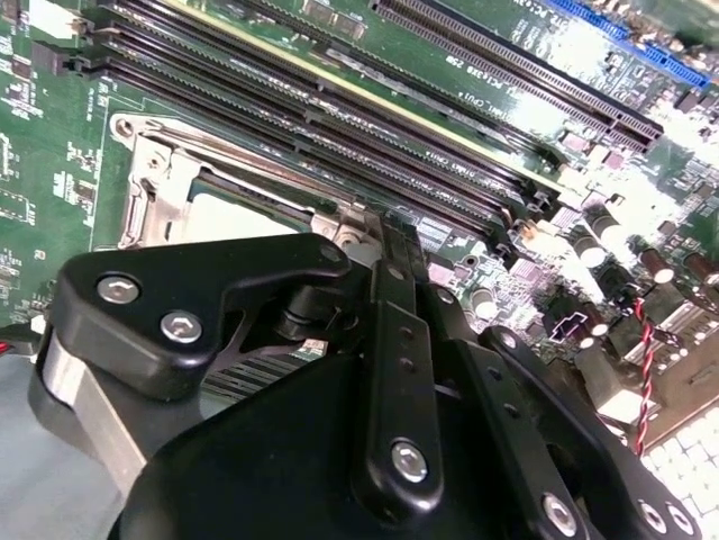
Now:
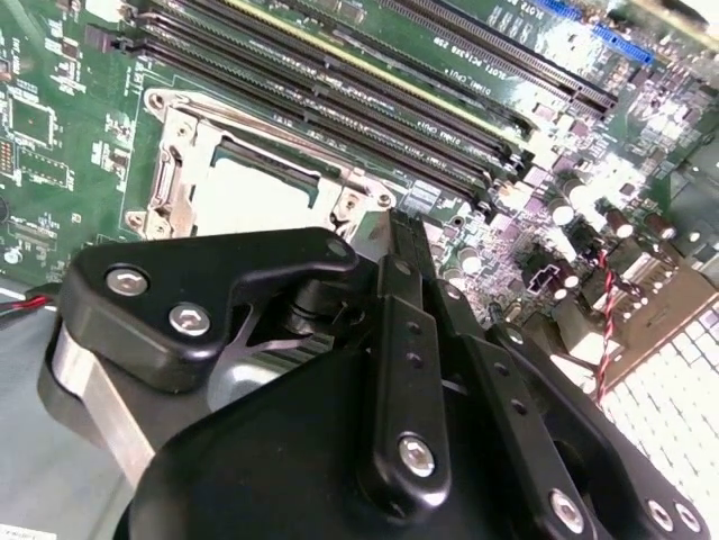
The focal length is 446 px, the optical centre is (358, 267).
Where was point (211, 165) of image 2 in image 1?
[189, 200]
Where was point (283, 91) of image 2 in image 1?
[270, 117]
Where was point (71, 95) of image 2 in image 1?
[26, 119]
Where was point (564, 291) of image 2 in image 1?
[591, 340]
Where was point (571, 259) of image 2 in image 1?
[597, 301]
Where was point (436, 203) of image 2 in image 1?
[446, 240]
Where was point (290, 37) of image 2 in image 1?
[276, 57]
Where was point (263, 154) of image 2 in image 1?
[248, 188]
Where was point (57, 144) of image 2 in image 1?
[14, 174]
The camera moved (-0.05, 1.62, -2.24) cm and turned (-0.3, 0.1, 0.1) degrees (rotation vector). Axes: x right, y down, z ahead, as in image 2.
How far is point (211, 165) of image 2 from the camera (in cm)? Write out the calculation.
In image 1: (189, 200)
Lens distortion: small
Corrected for the turn = (189, 200) rotated by (0.3, -0.1, -0.1) degrees = (188, 198)
Shift in y = 198 - 165 = 33 px
Pixels from centre = 198 - 267 = -69 px
Depth = (focal length * move down - pixels from centre * move ahead) / shift = (446 * 1.62 - (-69) * (-2.24)) / 33 = (722.52 - 154.56) / 33 = 567.96 / 33 = 17.2 cm
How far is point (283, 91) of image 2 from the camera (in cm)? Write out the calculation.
In image 1: (270, 117)
Lens distortion: small
Corrected for the turn = (270, 117) rotated by (0.3, -0.1, -0.1) degrees = (269, 114)
Shift in y = 114 - 91 = 23 px
Pixels from centre = 114 - 267 = -153 px
Depth = (focal length * move down - pixels from centre * move ahead) / shift = (446 * 1.62 - (-153) * (-2.24)) / 23 = (722.52 - 342.72) / 23 = 379.8 / 23 = 16.5 cm
